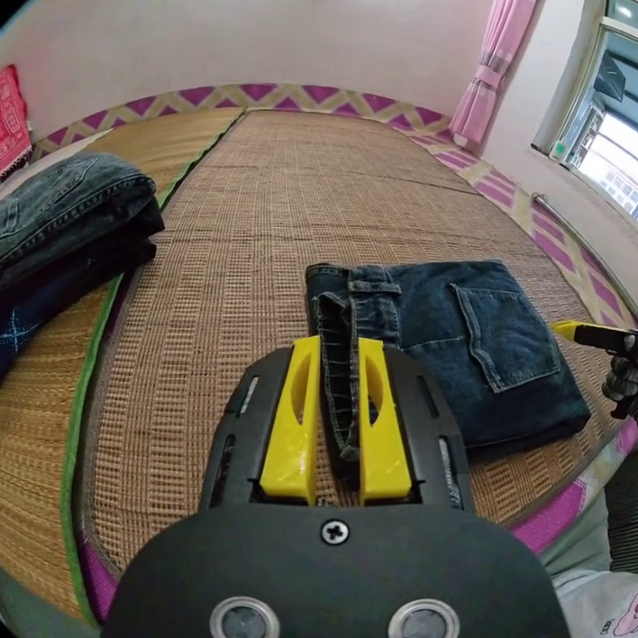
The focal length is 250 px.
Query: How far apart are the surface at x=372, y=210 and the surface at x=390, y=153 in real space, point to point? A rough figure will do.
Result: Approx. 61 centimetres
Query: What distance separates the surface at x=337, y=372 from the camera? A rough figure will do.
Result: Approx. 25 centimetres
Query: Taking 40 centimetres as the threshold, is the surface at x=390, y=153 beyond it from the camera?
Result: Yes
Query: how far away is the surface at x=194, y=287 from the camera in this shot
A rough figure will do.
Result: Approx. 34 centimetres
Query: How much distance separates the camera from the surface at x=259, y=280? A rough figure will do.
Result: Approx. 36 centimetres
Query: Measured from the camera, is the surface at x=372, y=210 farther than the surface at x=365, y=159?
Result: No
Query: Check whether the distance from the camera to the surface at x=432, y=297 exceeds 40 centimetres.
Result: No
